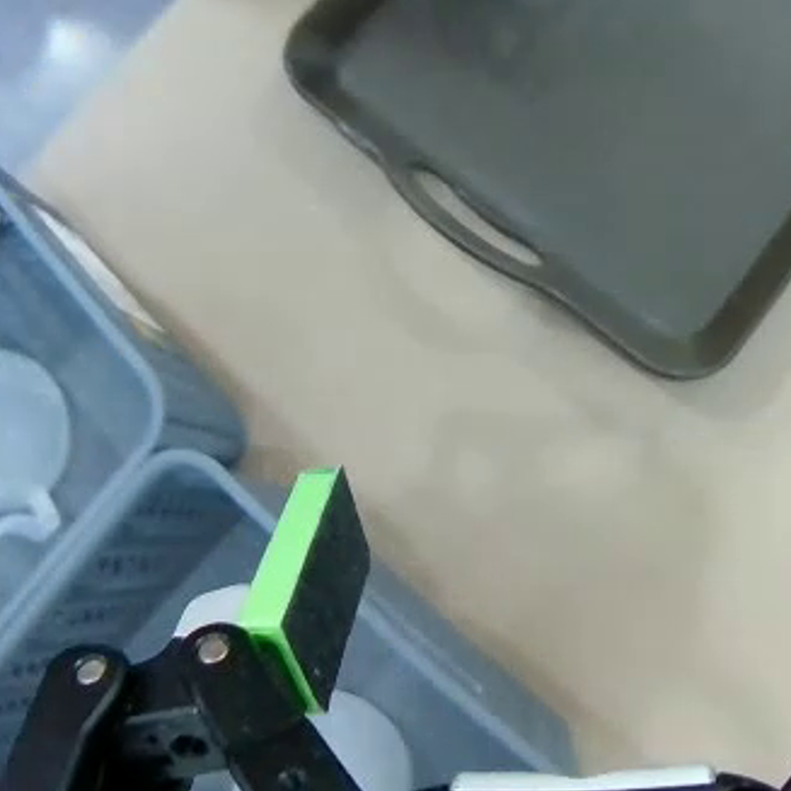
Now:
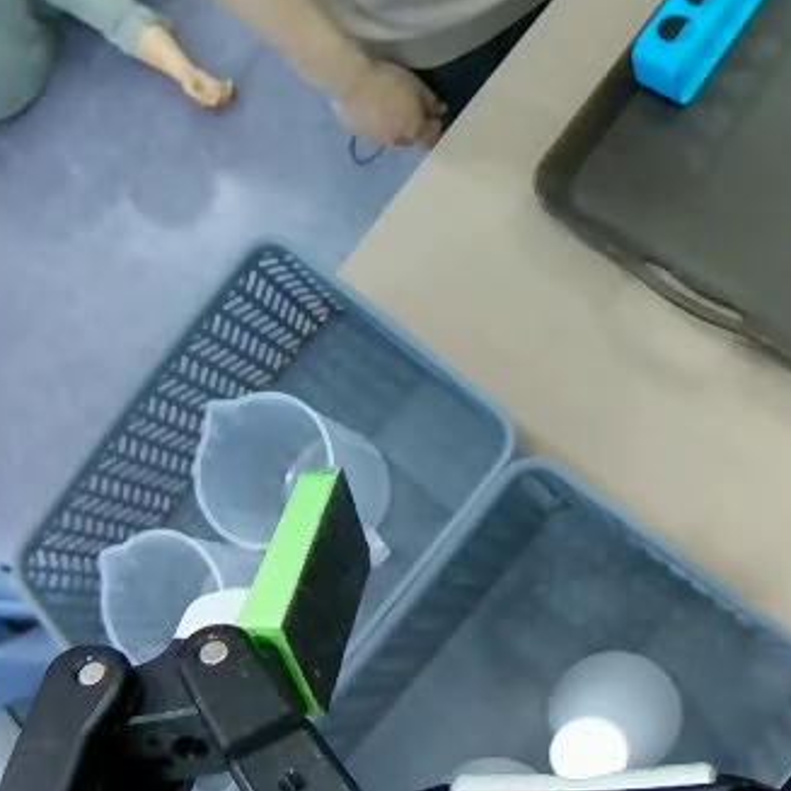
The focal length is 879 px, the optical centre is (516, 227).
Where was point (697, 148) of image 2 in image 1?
[510, 26]
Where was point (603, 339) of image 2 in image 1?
[351, 268]
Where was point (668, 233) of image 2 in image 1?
[455, 134]
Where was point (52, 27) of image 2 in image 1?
out of view
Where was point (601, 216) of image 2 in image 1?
[370, 103]
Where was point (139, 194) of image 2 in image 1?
out of view
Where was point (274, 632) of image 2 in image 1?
on the gripper
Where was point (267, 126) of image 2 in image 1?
out of view
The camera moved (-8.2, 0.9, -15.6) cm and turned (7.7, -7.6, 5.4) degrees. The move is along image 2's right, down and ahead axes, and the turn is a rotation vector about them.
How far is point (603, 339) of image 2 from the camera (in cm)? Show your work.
Same point in image 1: (351, 268)
Lens distortion: small
Without the rotation = (351, 268) rotated by (-7.7, 7.6, -5.4) degrees = (478, 396)
Parallax in x = 478 - 603 = -125 px
Pixels from centre = 478 - 516 = -38 px
Depth = (focal length · move right - pixels from centre · move ahead) / parallax = (879 · (-8.2) - (-38) · (-15.6)) / (-125) = (-7207.8 - 592.8) / (-125) = -7800.6 / (-125) = 62.4 cm
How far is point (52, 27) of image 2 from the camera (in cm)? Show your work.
Same point in image 1: out of view, so can't triangulate
Estimated depth ≈ 215.0 cm
